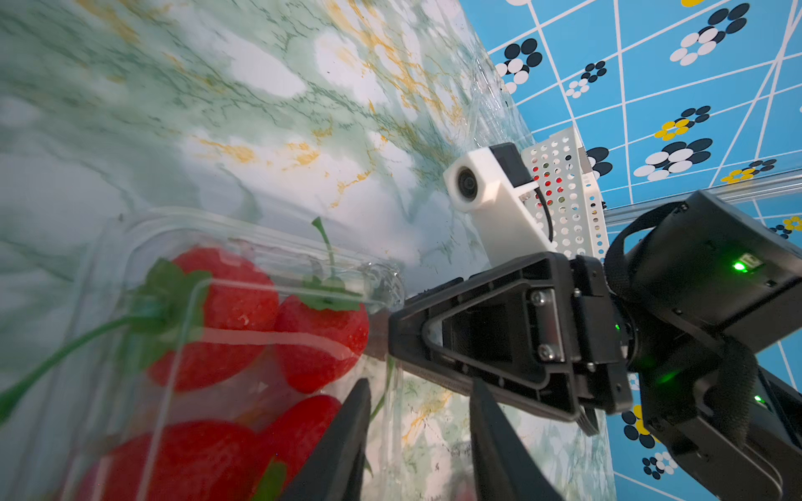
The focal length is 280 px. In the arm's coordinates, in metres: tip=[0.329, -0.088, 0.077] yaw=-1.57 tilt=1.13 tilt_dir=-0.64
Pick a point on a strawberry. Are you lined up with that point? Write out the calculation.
Strawberry: at (238, 308)
Spot straight below the gripper: (333, 383)
Offset right in the picture ≈ -0.042 m
Offset up in the picture ≈ 0.027 m
Picture right, in the arm's axes = (cos(yaw), sin(yaw)) = (cos(-1.57), sin(-1.57)) = (0.001, -1.000)
Picture up, in the arm's axes = (-sin(yaw), cos(yaw)) = (1.000, 0.001)
Move = offset right · picture right + offset up · picture up = -0.042 · (0.001, -1.000) + 0.027 · (1.000, 0.001) = (0.027, 0.042) m
Goal = tip + move = (0.329, -0.088) + (0.027, 0.042) = (0.356, -0.046) m
Length of the move = √(0.027² + 0.042²) = 0.050 m
Lined up (within 0.02 m)? 0.050 ≥ 0.02, so no
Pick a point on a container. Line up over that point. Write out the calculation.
Container: at (143, 381)
Spot straight below the gripper: (333, 383)
Offset right in the picture ≈ -0.059 m
Offset up in the picture ≈ 0.005 m
Picture right, in the arm's axes = (cos(yaw), sin(yaw)) = (cos(-1.57), sin(-1.57)) = (0.001, -1.000)
Picture up, in the arm's axes = (-sin(yaw), cos(yaw)) = (1.000, 0.001)
Move = offset right · picture right + offset up · picture up = -0.059 · (0.001, -1.000) + 0.005 · (1.000, 0.001) = (0.005, 0.059) m
Goal = tip + move = (0.329, -0.088) + (0.005, 0.059) = (0.334, -0.029) m
Length of the move = √(0.005² + 0.059²) = 0.059 m
Lined up already (within 0.02 m)? 0.059 ≥ 0.02, so no
